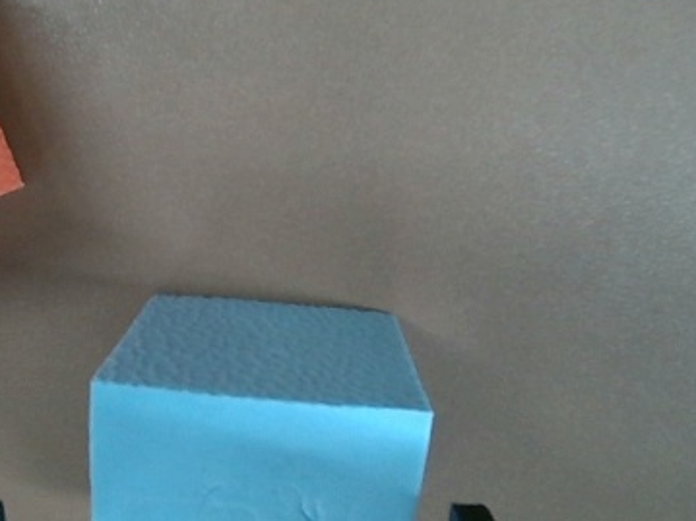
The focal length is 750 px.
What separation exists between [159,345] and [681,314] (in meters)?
0.13

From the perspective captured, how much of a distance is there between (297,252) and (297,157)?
0.076 ft

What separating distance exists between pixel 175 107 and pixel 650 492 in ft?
0.51

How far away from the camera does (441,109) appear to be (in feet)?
0.58

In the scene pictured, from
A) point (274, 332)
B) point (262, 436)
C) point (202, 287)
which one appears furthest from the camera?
point (202, 287)

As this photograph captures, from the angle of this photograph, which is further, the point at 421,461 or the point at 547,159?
the point at 547,159

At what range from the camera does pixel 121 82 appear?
0.567 ft

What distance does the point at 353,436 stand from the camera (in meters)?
0.13

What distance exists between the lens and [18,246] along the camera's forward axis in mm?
180

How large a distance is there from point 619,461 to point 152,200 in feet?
0.45

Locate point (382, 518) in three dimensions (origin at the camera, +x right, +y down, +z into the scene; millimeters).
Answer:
(6, 47, 137)

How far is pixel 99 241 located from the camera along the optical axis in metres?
0.18

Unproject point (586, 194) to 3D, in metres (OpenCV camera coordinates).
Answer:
(0.056, -0.016, 0.184)

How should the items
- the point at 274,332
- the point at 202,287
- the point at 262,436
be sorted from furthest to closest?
the point at 202,287 > the point at 274,332 > the point at 262,436

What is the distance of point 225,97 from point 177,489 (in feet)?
0.29

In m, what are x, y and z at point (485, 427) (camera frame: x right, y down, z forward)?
(0.035, 0.043, 0.196)

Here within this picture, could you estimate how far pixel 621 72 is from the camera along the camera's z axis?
178mm

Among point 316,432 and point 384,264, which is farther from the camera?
point 384,264

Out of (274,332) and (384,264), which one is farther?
(384,264)

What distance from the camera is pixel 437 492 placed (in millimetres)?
200

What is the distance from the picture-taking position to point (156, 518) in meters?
0.13

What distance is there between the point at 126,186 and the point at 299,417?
79 millimetres

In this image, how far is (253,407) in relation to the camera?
13.1 centimetres
